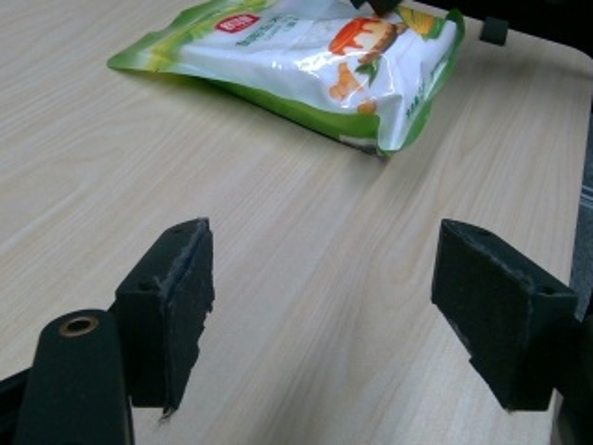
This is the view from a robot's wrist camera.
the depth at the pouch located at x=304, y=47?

Along the camera's viewing axis, the pouch located at x=304, y=47 is 23.3 cm out.

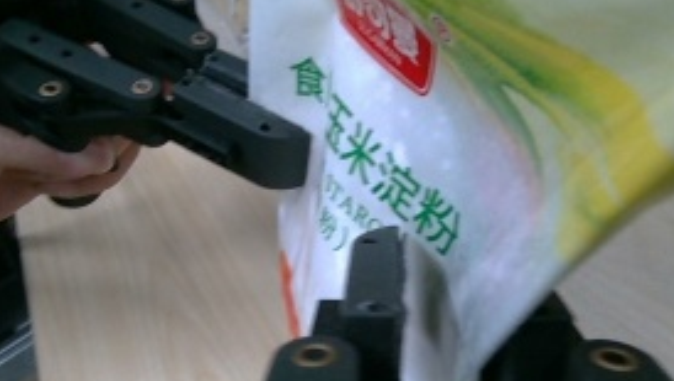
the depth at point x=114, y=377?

Along the camera's viewing axis, point x=114, y=377 is 24.6 cm out.

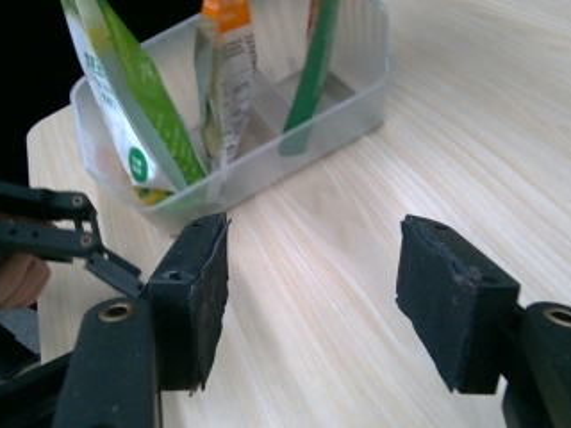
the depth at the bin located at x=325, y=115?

Along the camera's viewing axis, the bin located at x=325, y=115 is 28.5 cm out.

